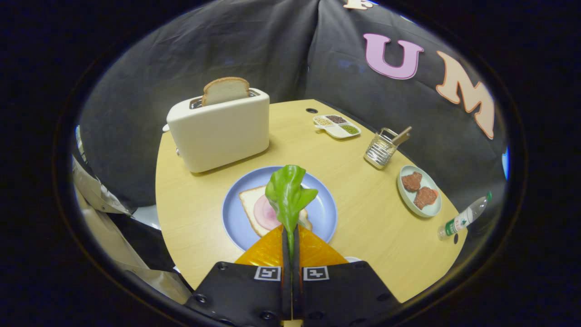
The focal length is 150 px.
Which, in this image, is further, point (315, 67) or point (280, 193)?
point (315, 67)

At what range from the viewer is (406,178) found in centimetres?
36.0

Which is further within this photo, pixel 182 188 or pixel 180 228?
pixel 182 188

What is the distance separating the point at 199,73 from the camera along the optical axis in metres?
0.465

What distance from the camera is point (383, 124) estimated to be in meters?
0.574

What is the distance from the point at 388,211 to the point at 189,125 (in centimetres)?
48.2

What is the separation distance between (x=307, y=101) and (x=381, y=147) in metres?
0.537

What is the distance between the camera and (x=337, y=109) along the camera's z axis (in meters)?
0.728

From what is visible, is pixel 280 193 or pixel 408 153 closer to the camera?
pixel 280 193

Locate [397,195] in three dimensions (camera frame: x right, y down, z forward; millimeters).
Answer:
(290, 84, 339)

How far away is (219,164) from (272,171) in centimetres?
13.4

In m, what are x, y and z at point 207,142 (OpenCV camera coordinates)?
(-0.178, -0.063, 0.261)

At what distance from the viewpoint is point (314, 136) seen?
0.488 meters

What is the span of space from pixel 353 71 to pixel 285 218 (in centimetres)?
77.3

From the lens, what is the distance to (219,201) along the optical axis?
27.4 cm

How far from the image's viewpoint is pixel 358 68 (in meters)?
0.494

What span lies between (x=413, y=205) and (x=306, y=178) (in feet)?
0.972

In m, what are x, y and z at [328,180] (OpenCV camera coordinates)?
(0.083, 0.031, 0.358)

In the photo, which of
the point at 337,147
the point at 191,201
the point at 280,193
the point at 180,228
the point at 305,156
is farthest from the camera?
the point at 337,147

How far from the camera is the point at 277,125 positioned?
0.504 m

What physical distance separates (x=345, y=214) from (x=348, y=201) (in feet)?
0.123

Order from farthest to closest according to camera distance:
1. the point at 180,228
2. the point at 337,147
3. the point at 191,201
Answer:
the point at 337,147, the point at 191,201, the point at 180,228

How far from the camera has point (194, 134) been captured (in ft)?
0.753
